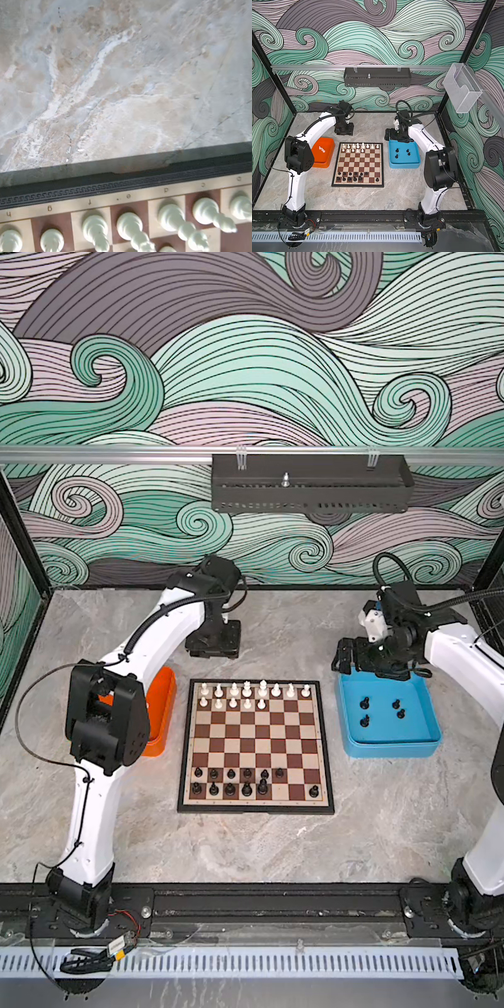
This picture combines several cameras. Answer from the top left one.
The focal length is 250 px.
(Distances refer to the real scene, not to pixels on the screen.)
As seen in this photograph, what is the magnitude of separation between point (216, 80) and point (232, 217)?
10.7 centimetres

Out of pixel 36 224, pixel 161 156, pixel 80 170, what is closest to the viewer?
pixel 36 224

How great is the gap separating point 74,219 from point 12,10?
150 mm

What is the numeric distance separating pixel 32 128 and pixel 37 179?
0.124 feet

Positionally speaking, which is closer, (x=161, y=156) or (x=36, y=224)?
(x=36, y=224)

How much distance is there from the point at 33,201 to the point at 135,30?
143 mm

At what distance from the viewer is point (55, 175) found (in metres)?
0.194

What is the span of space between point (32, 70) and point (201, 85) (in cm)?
13.4

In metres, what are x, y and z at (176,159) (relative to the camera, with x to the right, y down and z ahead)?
(0.039, 0.028, 0.225)

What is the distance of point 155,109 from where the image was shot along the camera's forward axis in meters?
0.215

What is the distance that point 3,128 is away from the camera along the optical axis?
0.178 meters

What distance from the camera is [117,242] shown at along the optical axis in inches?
7.81

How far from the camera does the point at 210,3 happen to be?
0.220 metres

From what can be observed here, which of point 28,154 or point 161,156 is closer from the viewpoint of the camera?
point 28,154

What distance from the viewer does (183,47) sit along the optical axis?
217 mm

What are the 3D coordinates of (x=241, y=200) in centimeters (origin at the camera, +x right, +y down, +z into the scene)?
(9.0, 5.8, 22.3)

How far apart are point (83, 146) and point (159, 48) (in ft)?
0.299

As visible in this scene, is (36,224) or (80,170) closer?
(36,224)

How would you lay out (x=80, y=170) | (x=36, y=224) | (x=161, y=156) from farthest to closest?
1. (x=161, y=156)
2. (x=80, y=170)
3. (x=36, y=224)

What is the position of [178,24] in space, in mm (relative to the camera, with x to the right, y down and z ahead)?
(36, -70, 214)

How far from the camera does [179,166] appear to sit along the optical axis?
0.215 metres

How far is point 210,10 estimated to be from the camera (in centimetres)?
22.1

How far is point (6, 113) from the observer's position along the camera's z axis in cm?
17.8
